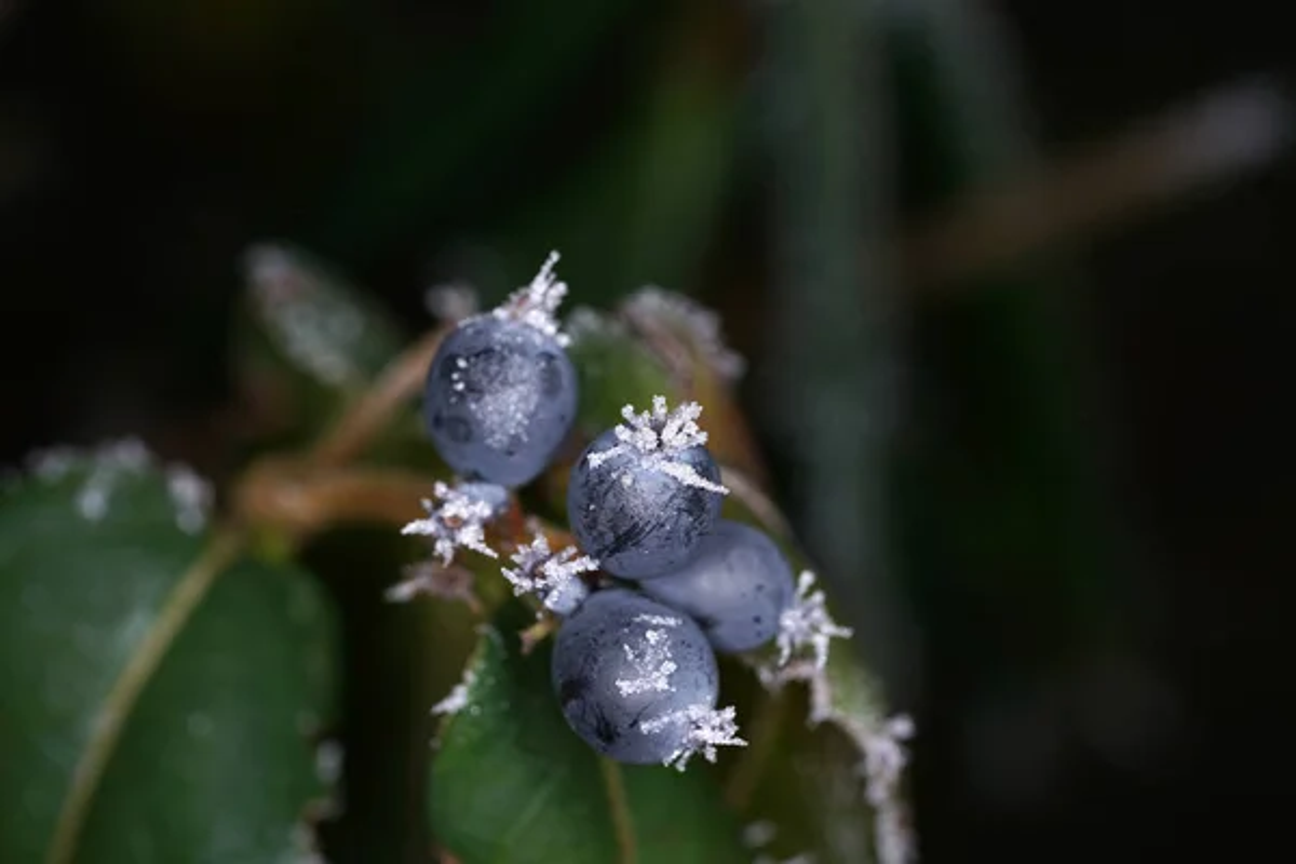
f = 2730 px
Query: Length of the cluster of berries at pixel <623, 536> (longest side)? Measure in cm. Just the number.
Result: 1.8
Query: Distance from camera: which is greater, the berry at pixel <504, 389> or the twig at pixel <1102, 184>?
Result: twig
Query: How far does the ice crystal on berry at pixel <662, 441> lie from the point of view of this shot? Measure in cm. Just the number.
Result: 9.4
